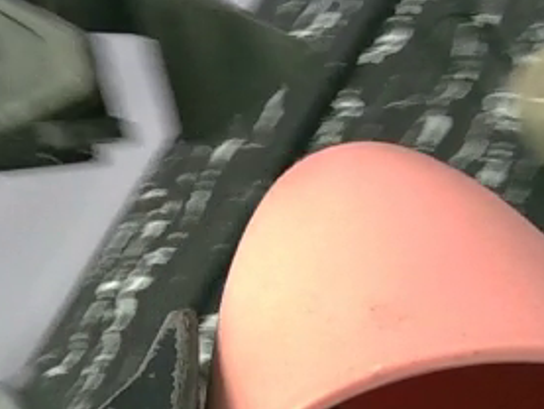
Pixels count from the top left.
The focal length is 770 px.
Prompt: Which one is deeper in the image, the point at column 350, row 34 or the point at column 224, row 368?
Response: point at column 350, row 34

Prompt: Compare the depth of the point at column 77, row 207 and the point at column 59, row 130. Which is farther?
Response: point at column 77, row 207

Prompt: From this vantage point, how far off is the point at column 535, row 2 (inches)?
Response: 23.7

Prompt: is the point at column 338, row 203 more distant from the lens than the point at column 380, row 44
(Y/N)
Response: N

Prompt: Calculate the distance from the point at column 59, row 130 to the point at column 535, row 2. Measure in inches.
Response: 17.5

